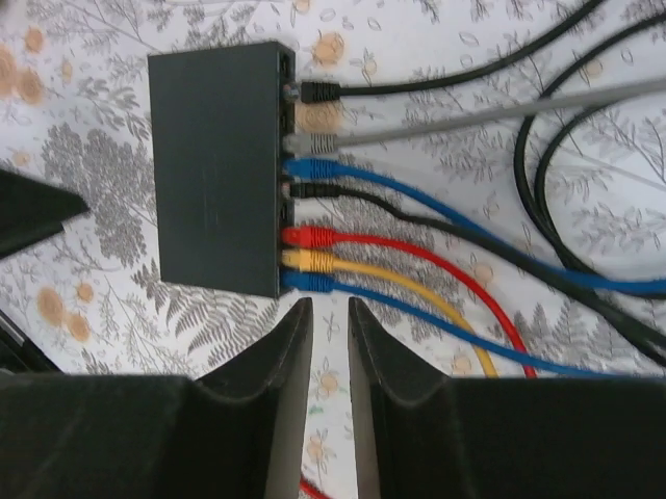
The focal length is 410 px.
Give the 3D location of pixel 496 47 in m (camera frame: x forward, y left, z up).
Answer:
(0.216, -0.087, 0.111)

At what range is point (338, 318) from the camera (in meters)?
0.280

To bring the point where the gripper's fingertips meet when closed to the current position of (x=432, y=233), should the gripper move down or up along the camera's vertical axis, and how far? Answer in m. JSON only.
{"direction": "up", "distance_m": 0.032}

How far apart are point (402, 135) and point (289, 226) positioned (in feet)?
0.298

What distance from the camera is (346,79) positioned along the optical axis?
24.9 cm

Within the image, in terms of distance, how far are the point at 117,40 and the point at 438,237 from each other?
284 millimetres

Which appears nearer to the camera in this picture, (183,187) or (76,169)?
(183,187)

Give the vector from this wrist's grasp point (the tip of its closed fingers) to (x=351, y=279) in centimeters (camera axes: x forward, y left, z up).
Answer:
(12.1, -1.3, 0.3)

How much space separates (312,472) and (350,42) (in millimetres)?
304

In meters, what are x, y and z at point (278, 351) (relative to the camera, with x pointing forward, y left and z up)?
(0.092, 0.012, -0.022)

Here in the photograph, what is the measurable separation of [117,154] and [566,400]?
0.368m

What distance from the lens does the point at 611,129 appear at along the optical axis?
0.668ft

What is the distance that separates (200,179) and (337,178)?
0.302 feet

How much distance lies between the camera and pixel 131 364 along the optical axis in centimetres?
36.7

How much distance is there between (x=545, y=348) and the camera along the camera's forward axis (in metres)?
0.233

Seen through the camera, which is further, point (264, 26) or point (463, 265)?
point (264, 26)

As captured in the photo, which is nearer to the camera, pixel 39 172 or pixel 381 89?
pixel 381 89

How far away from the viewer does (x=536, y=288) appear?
23.0cm

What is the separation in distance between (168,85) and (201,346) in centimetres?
19.7

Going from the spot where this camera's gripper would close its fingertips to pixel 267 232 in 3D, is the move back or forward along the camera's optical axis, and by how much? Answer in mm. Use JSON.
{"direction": "forward", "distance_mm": 109}

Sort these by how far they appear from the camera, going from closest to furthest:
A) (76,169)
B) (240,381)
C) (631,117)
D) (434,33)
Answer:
(240,381) → (631,117) → (434,33) → (76,169)

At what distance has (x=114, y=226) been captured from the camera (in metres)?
0.345

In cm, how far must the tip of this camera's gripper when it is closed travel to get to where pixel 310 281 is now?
11.4

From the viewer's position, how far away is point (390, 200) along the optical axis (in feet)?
0.827

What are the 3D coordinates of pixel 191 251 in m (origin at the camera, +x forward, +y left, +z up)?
(0.285, 0.099, 0.002)

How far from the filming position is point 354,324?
4.51 inches

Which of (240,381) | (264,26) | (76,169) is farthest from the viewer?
(76,169)
